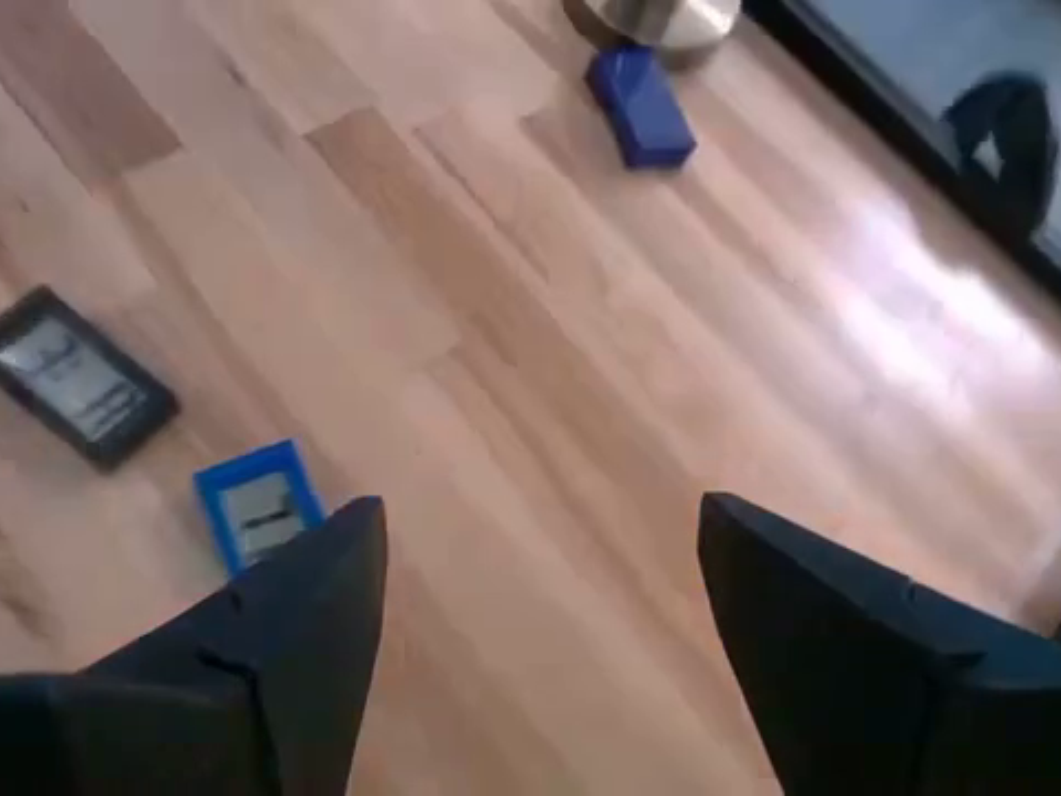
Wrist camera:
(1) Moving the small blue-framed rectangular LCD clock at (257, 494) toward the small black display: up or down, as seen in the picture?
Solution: Up.
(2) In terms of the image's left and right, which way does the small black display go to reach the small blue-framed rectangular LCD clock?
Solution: Right.
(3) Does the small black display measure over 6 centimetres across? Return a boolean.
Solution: False
